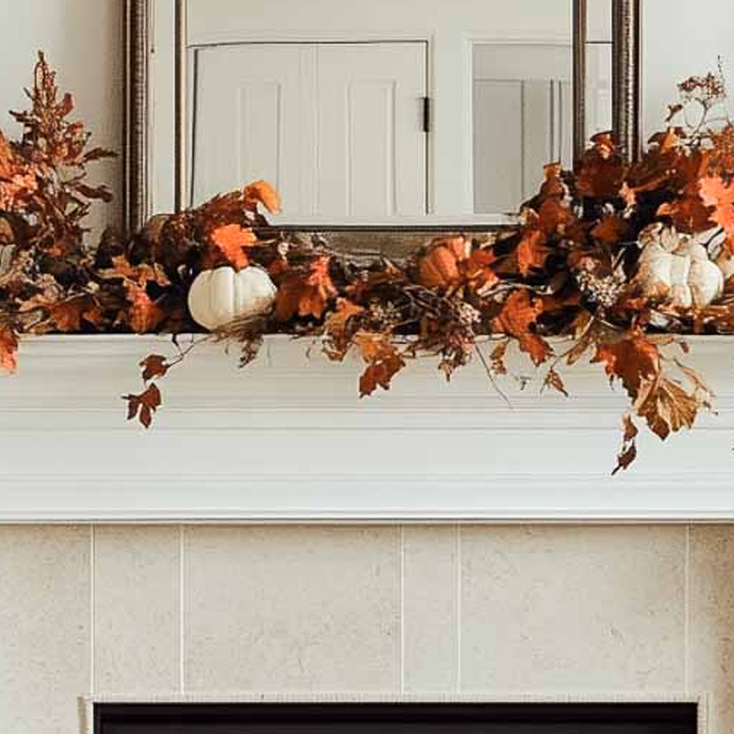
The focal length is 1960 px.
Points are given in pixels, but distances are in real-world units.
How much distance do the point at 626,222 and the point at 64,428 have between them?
0.95 metres

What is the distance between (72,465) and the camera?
3.17 m

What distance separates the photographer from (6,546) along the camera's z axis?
325cm

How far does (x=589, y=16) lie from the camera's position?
3283 millimetres

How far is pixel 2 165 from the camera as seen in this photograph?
121 inches

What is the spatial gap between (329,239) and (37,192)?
489mm

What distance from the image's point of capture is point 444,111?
10.8ft

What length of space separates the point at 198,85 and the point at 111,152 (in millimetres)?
183

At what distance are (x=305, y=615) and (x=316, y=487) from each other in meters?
0.23

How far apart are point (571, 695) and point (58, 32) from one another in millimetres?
1401

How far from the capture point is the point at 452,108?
3.28 metres

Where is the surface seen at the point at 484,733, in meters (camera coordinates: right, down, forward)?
(0.20, 0.61, 3.23)

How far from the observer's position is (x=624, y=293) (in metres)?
2.96

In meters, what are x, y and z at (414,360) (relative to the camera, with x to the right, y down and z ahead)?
(0.07, -0.01, 3.08)

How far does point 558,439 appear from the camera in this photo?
3.15 m

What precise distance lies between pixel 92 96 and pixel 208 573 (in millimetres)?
822

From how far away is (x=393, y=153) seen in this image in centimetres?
328

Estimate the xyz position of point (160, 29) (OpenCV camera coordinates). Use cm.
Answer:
(-34, -55, 331)
